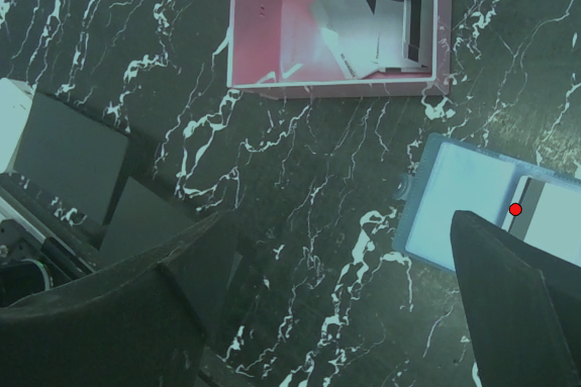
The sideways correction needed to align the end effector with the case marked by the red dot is 13.0 cm to the right.
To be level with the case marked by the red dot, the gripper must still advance 10.3 cm.
